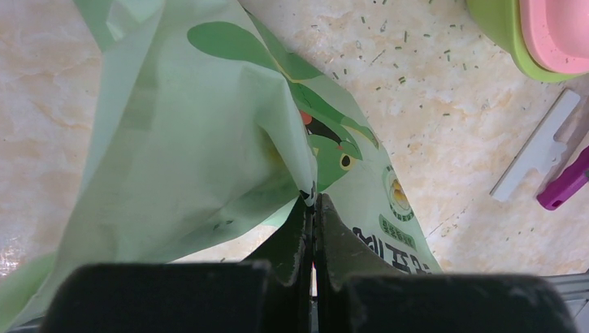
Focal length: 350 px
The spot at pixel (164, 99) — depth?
Roughly 0.128 meters from the viewpoint.
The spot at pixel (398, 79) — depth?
Roughly 0.307 meters from the viewpoint.
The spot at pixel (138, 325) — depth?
Roughly 0.031 meters from the viewpoint.
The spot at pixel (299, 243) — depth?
Roughly 0.093 meters from the viewpoint.
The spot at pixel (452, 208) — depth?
Roughly 0.422 meters from the viewpoint.
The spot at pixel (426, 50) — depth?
Roughly 0.301 meters from the viewpoint.
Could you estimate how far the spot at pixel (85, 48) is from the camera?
The camera is 0.231 meters from the spot at pixel (85, 48).
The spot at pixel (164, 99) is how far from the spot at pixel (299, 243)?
approx 0.074 meters
